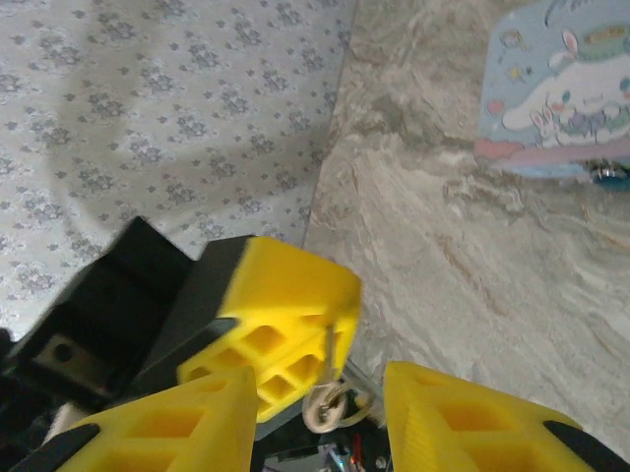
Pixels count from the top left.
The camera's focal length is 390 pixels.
<question>Can you estimate how far point <65, 19> is from the small blue fitting located at <610, 176>?</question>
<answer>68.0 cm.</answer>
<question>camera to the small blue fitting located at <610, 176> longer than camera to point <484, 268>? Reply YES or NO.</question>
<answer>NO.</answer>
<question>the depth at point <268, 401>?</question>
<answer>12.9 cm.</answer>
<question>What's the z-distance of point <260, 297> from the camera?</question>
<answer>11.1 cm.</answer>
<question>How far is point <163, 94> from where the picture was taken?</question>
<answer>62.1 cm.</answer>
<question>Please estimate how far point <279, 54> lies from point <260, 297>.</question>
<answer>67.8 cm.</answer>
